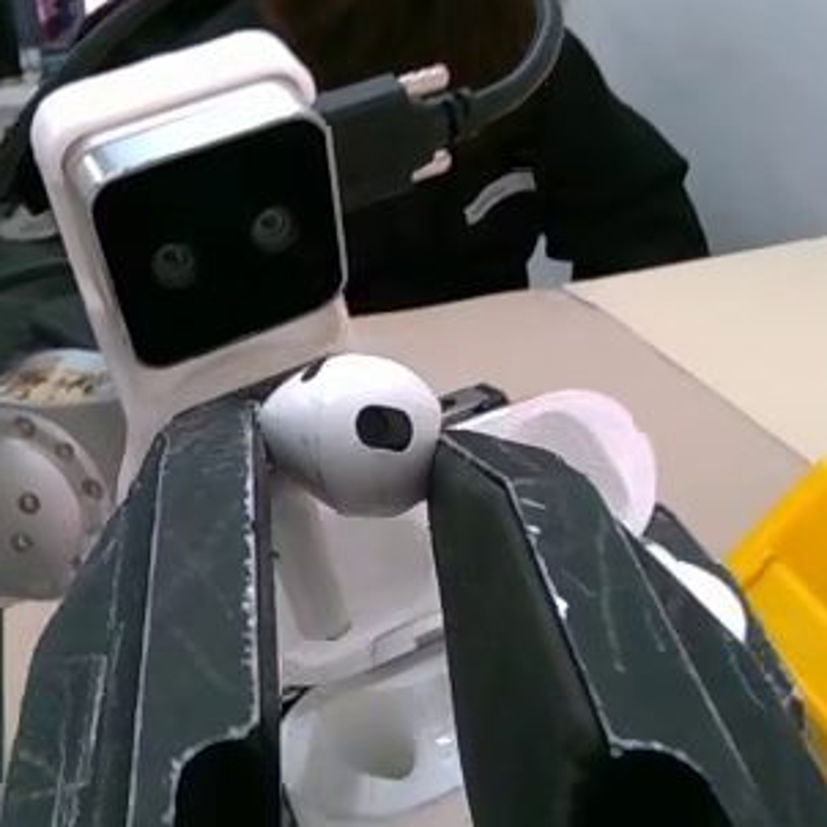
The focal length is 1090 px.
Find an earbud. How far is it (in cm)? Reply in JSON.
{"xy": [351, 428], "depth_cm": 9.7}
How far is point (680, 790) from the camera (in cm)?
6.0
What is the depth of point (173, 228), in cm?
17.2
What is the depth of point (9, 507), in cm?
27.8
